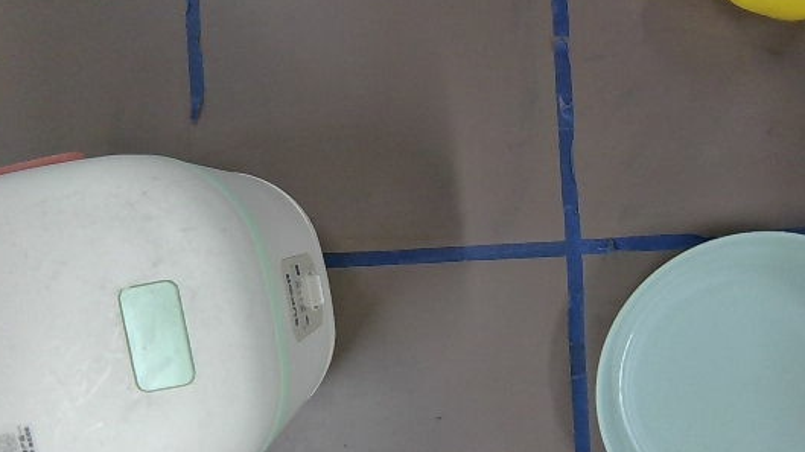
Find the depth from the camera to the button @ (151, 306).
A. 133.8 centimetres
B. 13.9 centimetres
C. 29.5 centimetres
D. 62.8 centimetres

C. 29.5 centimetres

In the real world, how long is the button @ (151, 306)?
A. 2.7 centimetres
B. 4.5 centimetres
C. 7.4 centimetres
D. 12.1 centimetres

B. 4.5 centimetres

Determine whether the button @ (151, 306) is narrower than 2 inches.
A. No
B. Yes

B. Yes

